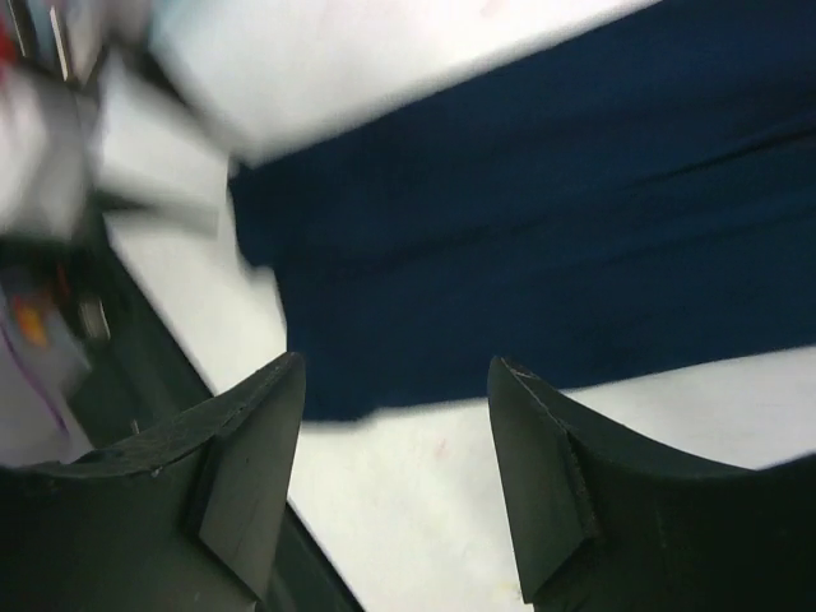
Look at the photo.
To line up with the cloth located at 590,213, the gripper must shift right.
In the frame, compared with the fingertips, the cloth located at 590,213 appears higher.
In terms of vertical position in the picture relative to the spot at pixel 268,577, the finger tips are further up.
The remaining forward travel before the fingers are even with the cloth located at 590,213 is 148 millimetres.
